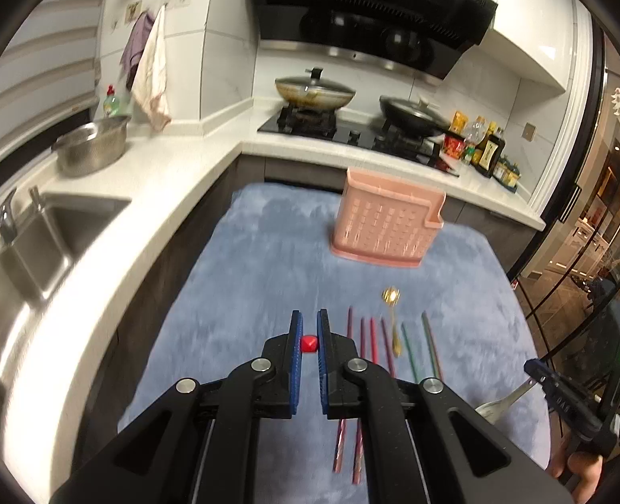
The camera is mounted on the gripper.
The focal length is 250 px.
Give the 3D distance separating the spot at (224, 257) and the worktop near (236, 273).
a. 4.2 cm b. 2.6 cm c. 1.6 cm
a.
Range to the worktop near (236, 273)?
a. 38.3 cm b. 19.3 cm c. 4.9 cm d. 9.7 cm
a.
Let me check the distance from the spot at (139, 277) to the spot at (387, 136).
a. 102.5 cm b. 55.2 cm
a.
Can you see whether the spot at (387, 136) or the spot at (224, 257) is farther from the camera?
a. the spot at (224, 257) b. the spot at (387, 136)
b.
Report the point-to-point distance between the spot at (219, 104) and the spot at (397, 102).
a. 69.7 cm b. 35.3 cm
a.
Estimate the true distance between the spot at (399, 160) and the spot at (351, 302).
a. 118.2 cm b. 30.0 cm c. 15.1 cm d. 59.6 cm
d.
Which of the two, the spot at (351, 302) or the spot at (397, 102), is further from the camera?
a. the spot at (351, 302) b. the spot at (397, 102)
b.
